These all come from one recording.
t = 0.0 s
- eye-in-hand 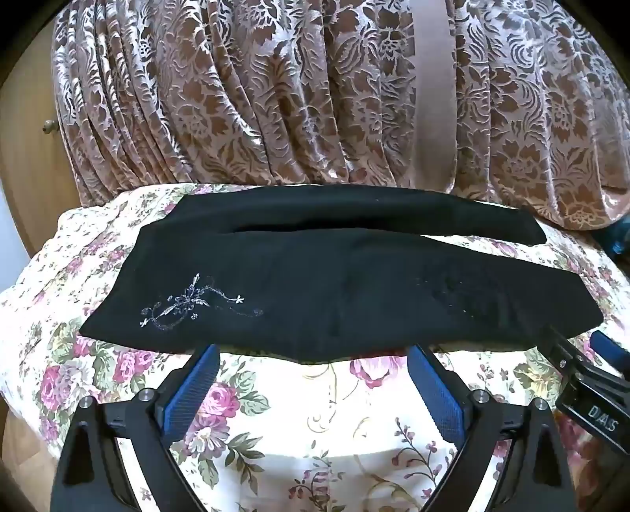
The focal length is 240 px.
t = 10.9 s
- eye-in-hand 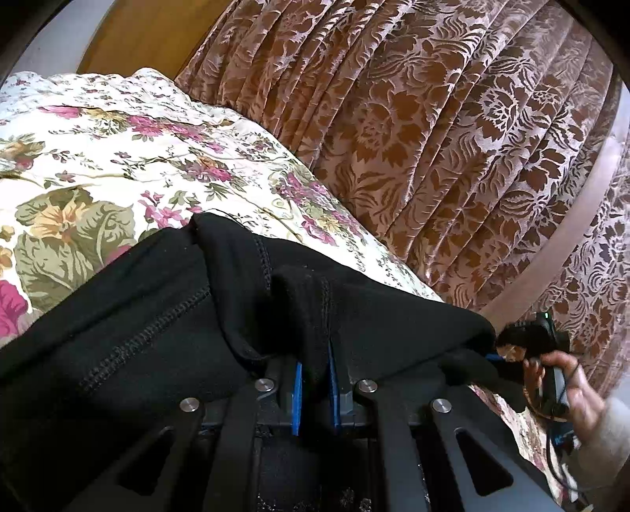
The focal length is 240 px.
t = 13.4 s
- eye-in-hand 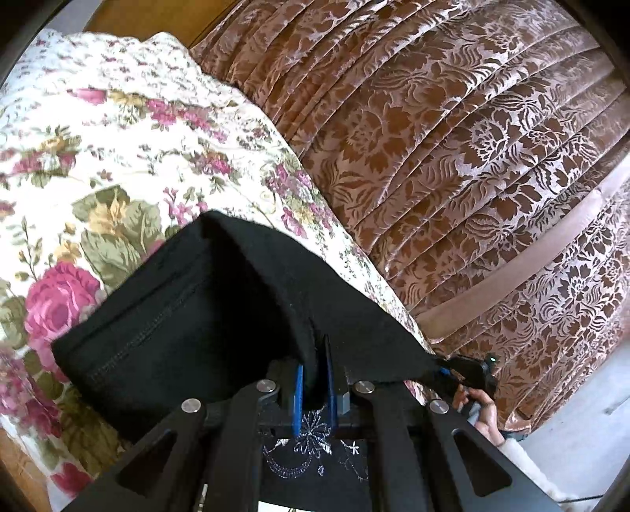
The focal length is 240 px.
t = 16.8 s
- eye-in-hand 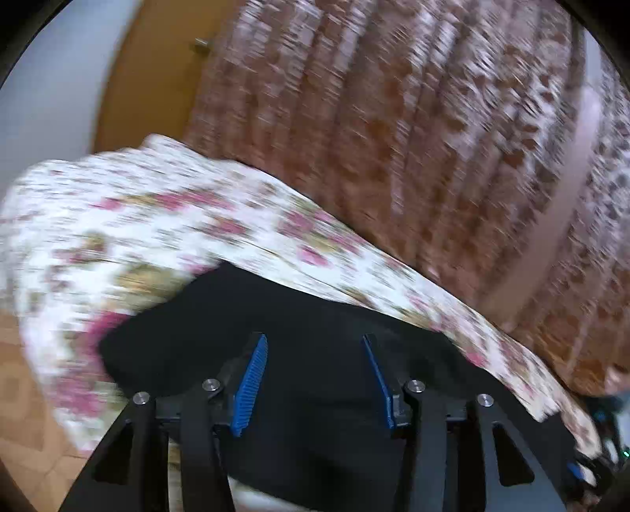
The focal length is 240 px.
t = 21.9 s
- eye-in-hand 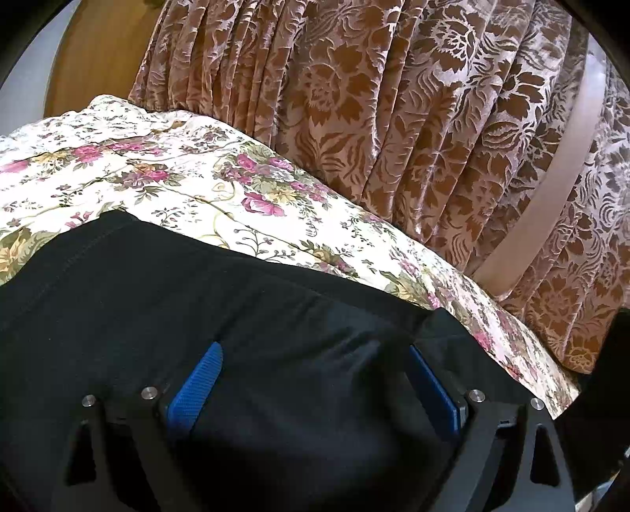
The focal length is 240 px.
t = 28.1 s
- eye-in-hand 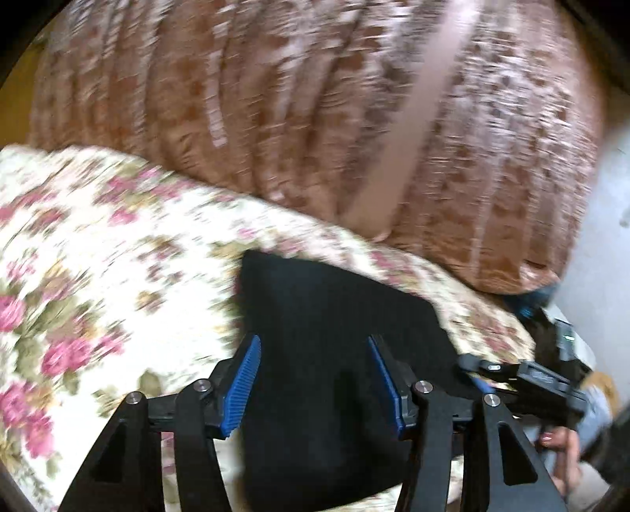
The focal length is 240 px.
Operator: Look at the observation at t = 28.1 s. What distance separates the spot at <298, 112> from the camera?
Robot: Depth: 425 mm.
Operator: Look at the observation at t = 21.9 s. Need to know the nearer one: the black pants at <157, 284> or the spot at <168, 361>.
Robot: That's the spot at <168, 361>.
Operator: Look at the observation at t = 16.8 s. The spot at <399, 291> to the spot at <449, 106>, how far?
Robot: The distance is about 428 mm.
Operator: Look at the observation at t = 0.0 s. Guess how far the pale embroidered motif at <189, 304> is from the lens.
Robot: The camera is 236 mm from the pale embroidered motif at <189, 304>.
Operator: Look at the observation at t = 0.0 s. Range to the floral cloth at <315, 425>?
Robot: Maybe 159 mm.
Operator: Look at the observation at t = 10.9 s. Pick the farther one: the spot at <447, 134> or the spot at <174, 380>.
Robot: My answer is the spot at <447, 134>.
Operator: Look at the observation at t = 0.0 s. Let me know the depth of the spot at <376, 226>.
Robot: Around 354 mm.
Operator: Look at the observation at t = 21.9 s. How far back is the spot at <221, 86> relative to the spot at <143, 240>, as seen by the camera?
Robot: The spot at <221, 86> is farther by 241 mm.
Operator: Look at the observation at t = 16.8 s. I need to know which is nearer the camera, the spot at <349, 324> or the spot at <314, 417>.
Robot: The spot at <314, 417> is in front.
